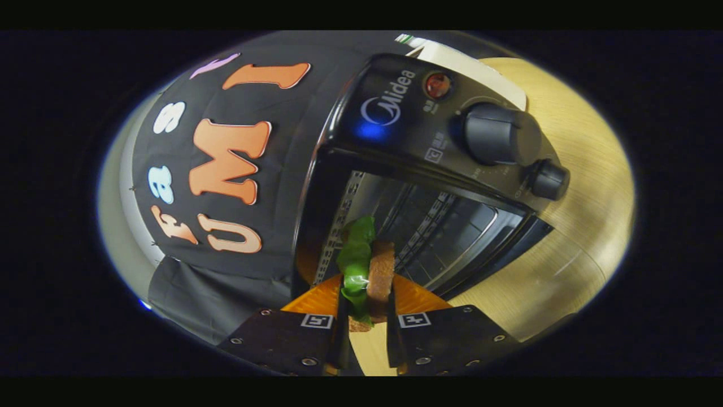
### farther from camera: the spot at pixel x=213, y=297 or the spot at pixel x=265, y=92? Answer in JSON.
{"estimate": "spot at pixel x=213, y=297"}

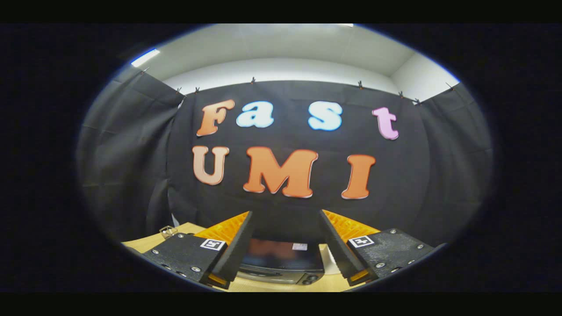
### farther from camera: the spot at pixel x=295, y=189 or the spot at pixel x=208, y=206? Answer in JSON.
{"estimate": "spot at pixel x=208, y=206"}

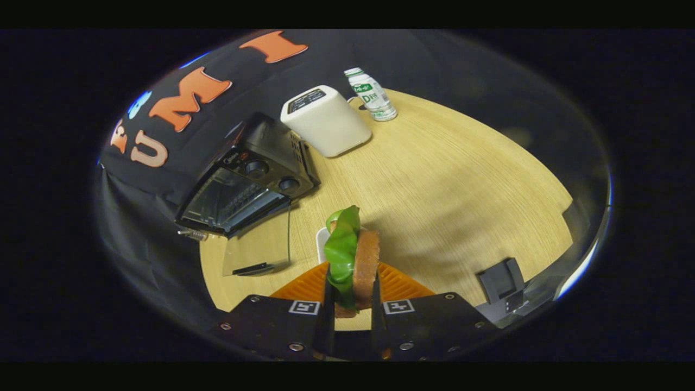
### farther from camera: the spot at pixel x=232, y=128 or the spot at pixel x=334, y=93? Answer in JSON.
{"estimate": "spot at pixel x=232, y=128"}

